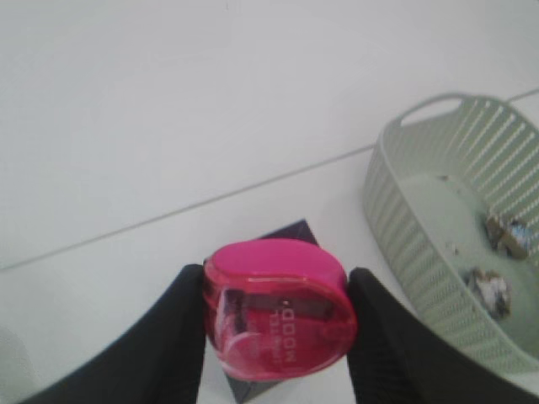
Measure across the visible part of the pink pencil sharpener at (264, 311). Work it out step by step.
Real span ≈ 3.8 cm
Edge pixels: (207, 335), (345, 278)
Span in the image = √((345 − 207)² + (335 − 278)²) = 149 px
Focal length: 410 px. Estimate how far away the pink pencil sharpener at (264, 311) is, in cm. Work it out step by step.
Depth = focal length × real span / span in the image = 410 × 3.8 / 149 = 10.5 cm
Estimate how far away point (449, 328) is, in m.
0.310
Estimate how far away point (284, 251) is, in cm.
10.5
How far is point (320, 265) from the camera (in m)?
0.104
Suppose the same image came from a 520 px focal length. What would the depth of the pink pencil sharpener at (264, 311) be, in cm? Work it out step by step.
Depth = focal length × real span / span in the image = 520 × 3.8 / 149 = 13.3 cm
